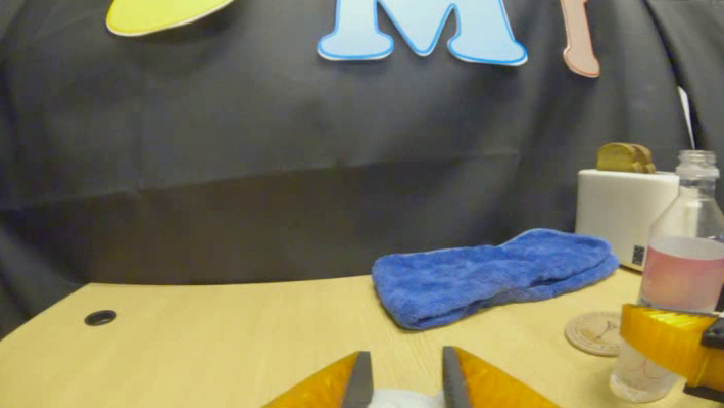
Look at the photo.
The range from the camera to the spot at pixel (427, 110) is 19.8 inches.
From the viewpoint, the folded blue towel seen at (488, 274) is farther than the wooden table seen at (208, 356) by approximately 4.2 inches.
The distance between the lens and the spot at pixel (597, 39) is 20.7 inches.
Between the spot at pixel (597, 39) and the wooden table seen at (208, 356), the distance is 38.4 inches.
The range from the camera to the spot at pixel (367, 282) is 19.8 inches.
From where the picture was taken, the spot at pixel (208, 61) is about 17.4 inches away.
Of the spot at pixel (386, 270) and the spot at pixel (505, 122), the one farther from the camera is the spot at pixel (505, 122).
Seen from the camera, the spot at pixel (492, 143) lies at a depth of 20.7 inches.
